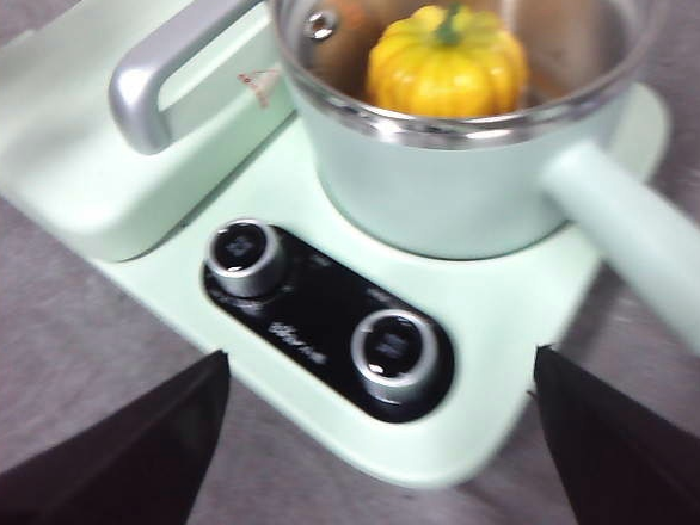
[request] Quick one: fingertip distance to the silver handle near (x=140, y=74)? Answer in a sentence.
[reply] The gap from the gripper tips to the silver handle near (x=140, y=74) is around 19.4 cm.
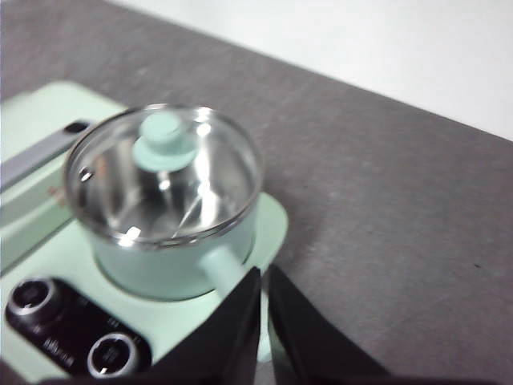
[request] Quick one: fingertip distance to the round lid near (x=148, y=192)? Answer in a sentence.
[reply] The gap from the gripper tips to the round lid near (x=148, y=192) is around 23.5 cm.
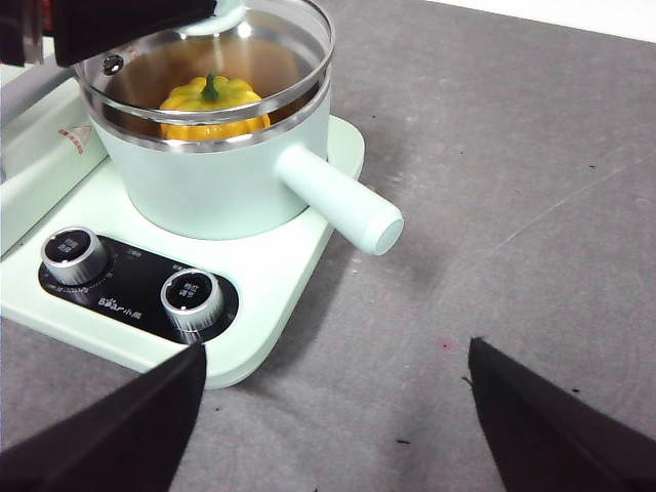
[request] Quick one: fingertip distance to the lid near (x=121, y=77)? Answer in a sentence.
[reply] The gap from the gripper tips to the lid near (x=121, y=77) is around 27.8 cm.
